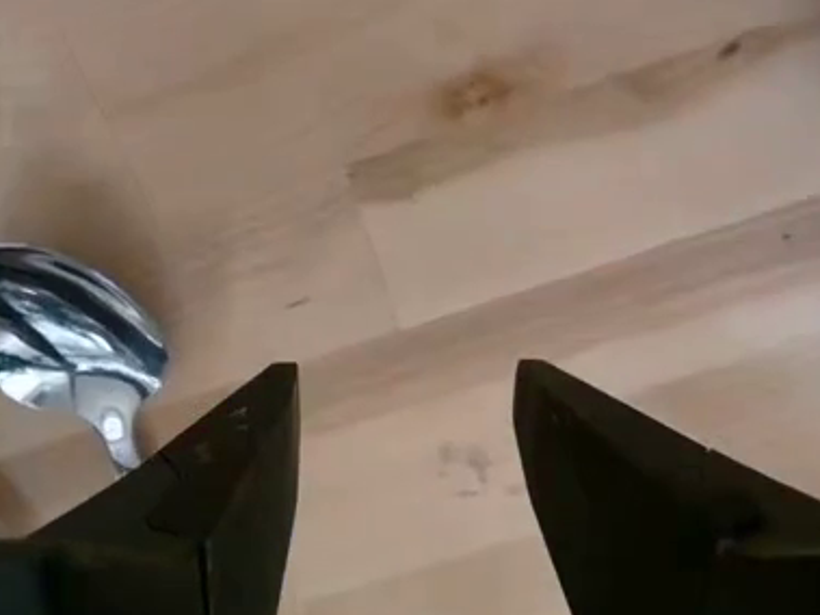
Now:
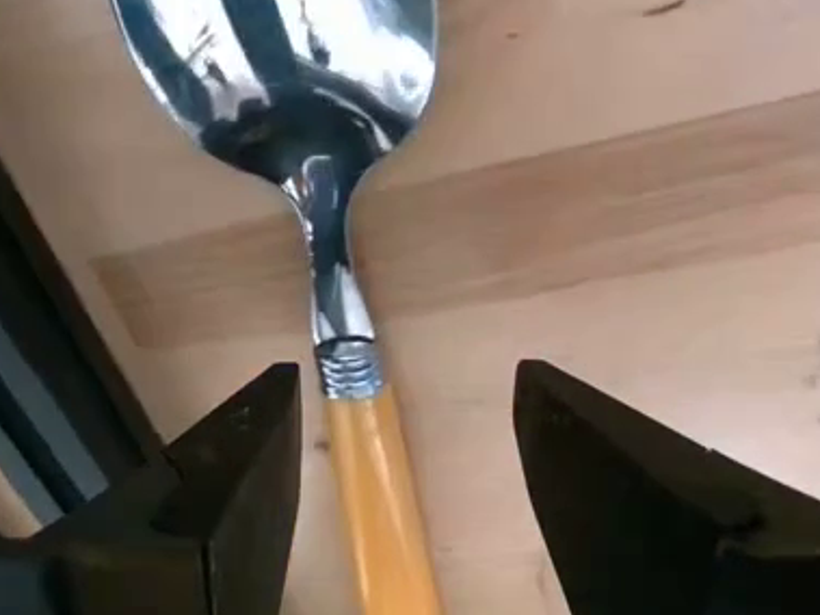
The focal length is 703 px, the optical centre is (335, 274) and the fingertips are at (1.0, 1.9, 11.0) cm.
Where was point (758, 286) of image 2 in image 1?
[393, 431]
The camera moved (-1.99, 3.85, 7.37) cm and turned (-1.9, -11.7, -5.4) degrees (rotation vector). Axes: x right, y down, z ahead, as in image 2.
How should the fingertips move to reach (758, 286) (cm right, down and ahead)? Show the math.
Match in image 1: (393, 431)
Lens distortion: small
With the camera's turn undone = (393, 431) rotated by (1.9, 11.7, 5.4) degrees = (526, 424)
Shift in x = 526 - 758 = -232 px
Pixels from centre = 526 - 335 = 191 px
Depth = (focal length · move right - pixels from centre · move ahead) / shift = (703 · (-1.99) - 191 · 7.37) / (-232) = (-1398.97 - 1407.67) / (-232) = -2806.64 / (-232) = 12.1 cm
Right of the camera = (x - centre x) · depth / focal length = (758 - 335) · 12.1 / 703 = 7.3 cm
Down from the camera = (y - centre y) · depth / focal length = (286 - 274) · 12.1 / 703 = 0.2 cm
From the fingertips = (right, down, depth) - fingertips = (7.3, 0.2, 12.1) - (1.0, 1.9, 11.0) = (6.3, -1.7, 1.1) cm
Between the fingers? no
